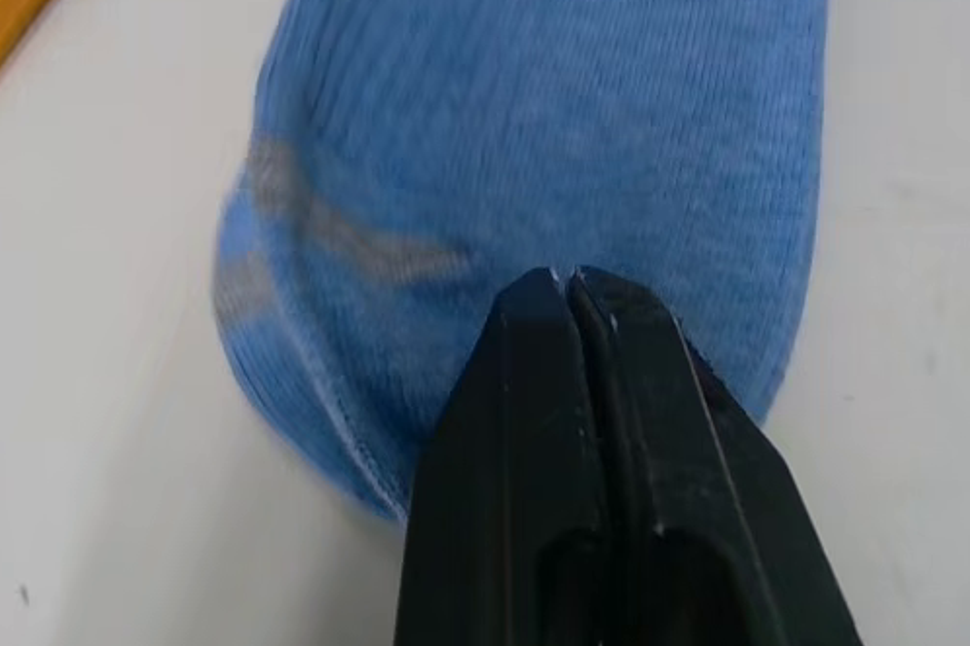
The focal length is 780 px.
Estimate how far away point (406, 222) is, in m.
0.105
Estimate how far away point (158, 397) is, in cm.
10.2
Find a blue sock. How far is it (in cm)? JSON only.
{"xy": [546, 53], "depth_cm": 11.7}
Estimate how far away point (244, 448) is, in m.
0.097
